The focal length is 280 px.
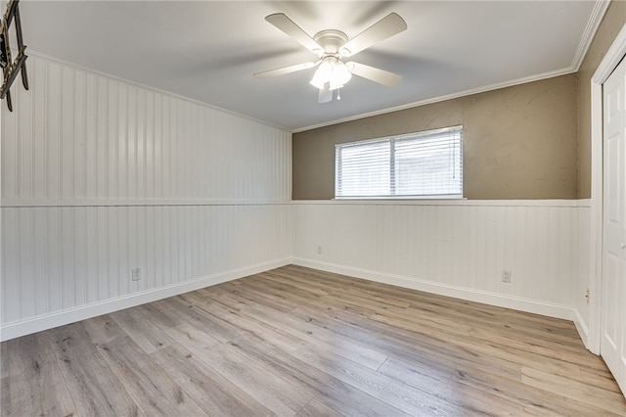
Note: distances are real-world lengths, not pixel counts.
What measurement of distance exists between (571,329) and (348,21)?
3.10 meters

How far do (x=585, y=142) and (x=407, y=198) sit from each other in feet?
5.67

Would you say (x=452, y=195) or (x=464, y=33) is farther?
(x=452, y=195)

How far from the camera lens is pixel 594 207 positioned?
1.98 metres

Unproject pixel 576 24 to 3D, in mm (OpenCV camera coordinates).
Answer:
(1814, -1262, 1893)

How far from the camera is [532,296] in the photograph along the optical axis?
8.96 ft

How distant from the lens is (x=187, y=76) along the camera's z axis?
2.74 metres

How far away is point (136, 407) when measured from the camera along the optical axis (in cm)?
150

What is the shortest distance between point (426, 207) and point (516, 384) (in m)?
2.03

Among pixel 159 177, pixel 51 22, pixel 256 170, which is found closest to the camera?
pixel 51 22

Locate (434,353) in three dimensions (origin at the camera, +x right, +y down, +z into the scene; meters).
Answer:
(0.89, 1.06, 2.01)

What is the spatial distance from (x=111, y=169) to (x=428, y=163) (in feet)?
11.6

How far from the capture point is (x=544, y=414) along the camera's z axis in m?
1.45

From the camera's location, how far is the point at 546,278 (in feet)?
8.74

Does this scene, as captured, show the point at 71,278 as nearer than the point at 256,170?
Yes

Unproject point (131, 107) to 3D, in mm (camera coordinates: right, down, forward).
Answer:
(-1908, -1065, 2893)

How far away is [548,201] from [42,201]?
4.60 metres

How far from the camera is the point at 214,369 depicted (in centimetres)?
183

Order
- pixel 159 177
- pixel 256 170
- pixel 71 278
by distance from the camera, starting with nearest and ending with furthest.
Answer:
pixel 71 278 < pixel 159 177 < pixel 256 170

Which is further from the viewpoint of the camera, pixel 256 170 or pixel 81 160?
pixel 256 170

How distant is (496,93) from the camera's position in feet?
9.61

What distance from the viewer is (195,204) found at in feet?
11.4

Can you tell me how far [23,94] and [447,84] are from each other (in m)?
3.86
